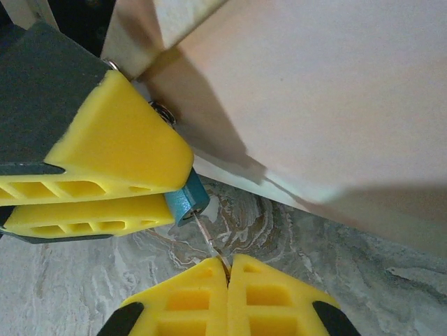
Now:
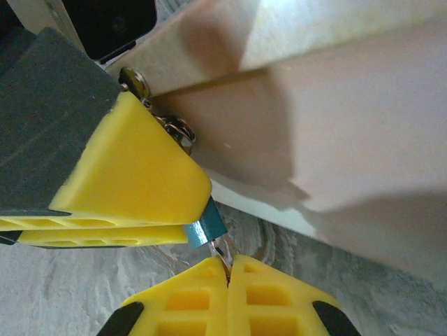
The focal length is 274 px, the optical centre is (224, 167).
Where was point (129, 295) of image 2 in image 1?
[129, 281]
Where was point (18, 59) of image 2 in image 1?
moved
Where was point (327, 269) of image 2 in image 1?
[324, 229]
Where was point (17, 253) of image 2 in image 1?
[3, 258]
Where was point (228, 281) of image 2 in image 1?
on the gripper
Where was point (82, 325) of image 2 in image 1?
[80, 316]
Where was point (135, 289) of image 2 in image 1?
[135, 274]
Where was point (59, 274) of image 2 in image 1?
[51, 272]
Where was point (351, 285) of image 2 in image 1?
[349, 239]
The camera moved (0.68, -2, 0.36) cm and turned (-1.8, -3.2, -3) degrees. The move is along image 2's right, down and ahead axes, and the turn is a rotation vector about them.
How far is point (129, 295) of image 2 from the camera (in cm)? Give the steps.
Same point in image 1: (129, 281)
Lens distortion: small
Corrected for the turn = (129, 281) rotated by (1.8, 3.2, 3) degrees = (141, 265)
Parallax in y = 265 - 295 = -30 px
Pixels from centre = 265 - 167 = 98 px
Depth = (focal length * move down - pixels from centre * move ahead) / parallax = (274 * (-2) - 98 * 0.36) / (-30) = (-548 - 35.28) / (-30) = -583.28 / (-30) = 19.4 cm
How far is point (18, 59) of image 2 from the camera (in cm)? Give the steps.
Same point in image 1: it moved, so can't triangulate
Depth ~ 5.4 cm
